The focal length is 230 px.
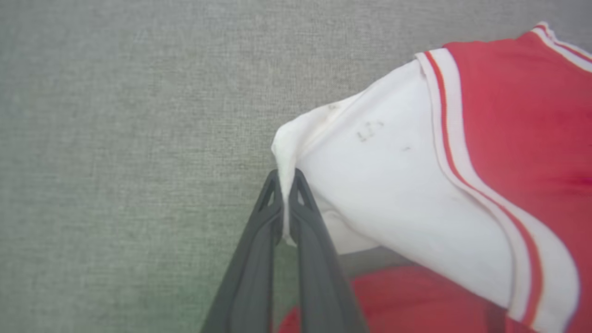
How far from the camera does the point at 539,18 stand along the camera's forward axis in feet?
0.492

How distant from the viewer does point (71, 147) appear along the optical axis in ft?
0.365

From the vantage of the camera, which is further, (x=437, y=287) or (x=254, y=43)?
(x=254, y=43)

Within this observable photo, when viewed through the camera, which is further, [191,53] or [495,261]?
[191,53]

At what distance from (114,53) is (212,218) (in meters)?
0.113

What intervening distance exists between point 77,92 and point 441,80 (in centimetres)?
20.1

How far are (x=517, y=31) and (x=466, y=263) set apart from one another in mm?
160

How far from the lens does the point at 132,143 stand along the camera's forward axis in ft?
0.370

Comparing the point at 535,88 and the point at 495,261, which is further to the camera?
the point at 535,88

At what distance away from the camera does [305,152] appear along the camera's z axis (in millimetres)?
111

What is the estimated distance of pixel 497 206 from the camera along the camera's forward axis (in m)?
0.108

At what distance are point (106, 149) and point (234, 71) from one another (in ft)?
0.252

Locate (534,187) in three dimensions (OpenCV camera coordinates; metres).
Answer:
(0.126, 0.015, 0.112)

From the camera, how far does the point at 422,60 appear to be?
0.418 feet

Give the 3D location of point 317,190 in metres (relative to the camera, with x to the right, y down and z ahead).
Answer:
(0.011, 0.015, 0.107)

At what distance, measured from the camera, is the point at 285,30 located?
0.134 metres

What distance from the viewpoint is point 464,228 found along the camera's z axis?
0.104 metres

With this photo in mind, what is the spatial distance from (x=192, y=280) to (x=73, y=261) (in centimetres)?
5.7

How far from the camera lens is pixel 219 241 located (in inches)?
4.06

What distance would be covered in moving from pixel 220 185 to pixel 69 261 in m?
0.077

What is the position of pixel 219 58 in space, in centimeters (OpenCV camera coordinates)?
(-4.2, -5.7, 12.7)
